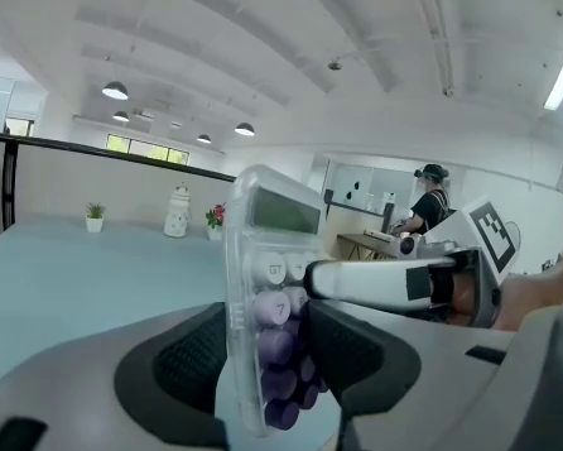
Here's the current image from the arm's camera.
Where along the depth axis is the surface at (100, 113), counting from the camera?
Depth: 3.50 meters.

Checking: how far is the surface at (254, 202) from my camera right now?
Around 0.11 meters.

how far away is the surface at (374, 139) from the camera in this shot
Somewhere near 3.38 meters.

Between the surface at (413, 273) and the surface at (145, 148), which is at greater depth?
The surface at (145, 148) is the farther one.

